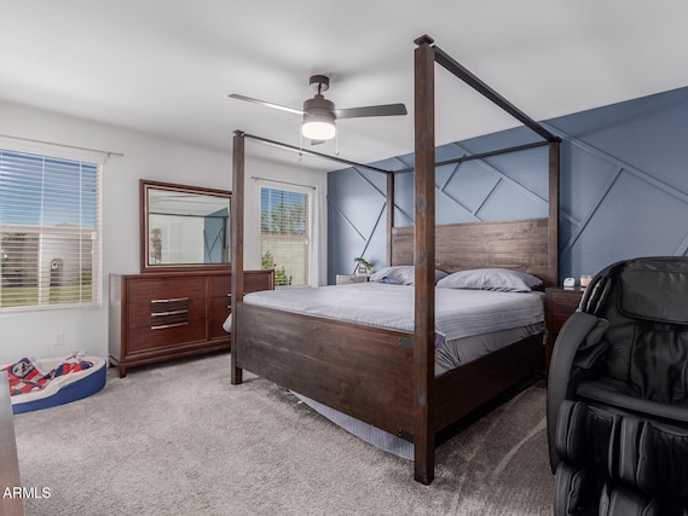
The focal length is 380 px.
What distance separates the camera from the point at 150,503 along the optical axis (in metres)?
1.70

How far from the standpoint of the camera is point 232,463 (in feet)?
6.64

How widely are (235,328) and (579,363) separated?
250 centimetres

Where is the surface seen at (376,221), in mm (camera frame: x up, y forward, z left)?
(501, 5226, -454)

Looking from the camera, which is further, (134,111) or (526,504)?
(134,111)

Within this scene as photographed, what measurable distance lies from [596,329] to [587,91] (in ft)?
7.11

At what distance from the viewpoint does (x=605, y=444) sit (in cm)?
141

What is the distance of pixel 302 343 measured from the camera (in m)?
2.53

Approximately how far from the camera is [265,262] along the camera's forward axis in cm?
526

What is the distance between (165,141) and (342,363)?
11.3ft

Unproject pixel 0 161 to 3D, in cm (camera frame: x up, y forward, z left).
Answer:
(84, 336, 298)

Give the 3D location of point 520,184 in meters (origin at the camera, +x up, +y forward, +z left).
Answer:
(0.74, 3.78, -1.78)

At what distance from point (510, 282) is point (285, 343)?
2.04m

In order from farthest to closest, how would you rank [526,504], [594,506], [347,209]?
1. [347,209]
2. [526,504]
3. [594,506]

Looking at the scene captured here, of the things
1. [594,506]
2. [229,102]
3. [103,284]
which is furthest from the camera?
[103,284]

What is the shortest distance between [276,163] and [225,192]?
920 millimetres

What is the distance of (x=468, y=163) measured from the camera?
417 centimetres

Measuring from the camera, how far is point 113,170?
3.94 m

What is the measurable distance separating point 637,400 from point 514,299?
1398mm

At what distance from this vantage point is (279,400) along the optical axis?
9.44 ft

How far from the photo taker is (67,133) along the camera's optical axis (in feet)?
12.0

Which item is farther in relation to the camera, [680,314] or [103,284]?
[103,284]

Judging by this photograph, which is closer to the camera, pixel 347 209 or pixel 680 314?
pixel 680 314
